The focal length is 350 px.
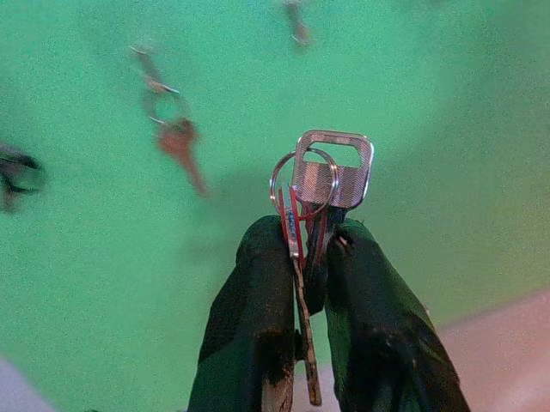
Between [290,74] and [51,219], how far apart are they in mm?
183

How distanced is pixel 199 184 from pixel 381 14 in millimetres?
156

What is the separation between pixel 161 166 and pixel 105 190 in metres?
0.041

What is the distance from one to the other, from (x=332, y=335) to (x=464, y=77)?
0.741ft

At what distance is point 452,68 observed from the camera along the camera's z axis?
0.759 feet

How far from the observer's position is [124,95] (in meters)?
0.204

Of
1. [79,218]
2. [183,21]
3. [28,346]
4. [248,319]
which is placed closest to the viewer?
[248,319]

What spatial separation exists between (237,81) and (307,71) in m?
0.044

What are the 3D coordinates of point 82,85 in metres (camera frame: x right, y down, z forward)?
(-0.112, -0.069, 0.198)

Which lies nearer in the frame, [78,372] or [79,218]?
[79,218]

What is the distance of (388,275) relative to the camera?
0.072 metres

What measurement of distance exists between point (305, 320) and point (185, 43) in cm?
17.8

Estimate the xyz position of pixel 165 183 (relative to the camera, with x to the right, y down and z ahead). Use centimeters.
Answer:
(-7.5, -1.4, 23.2)

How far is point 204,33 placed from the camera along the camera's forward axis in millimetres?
198

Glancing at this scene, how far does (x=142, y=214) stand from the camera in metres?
0.240

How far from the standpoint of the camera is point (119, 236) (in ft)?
0.802

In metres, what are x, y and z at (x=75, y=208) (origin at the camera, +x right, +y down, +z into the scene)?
(-0.135, 0.002, 0.229)

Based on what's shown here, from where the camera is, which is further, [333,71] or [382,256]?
[333,71]

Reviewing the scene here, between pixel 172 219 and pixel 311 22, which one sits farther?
pixel 172 219

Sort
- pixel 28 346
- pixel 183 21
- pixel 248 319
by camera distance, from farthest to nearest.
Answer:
pixel 28 346
pixel 183 21
pixel 248 319

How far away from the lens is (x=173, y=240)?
0.254 m

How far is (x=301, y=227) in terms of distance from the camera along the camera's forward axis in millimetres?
87

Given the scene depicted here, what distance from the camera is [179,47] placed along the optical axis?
19.9 cm
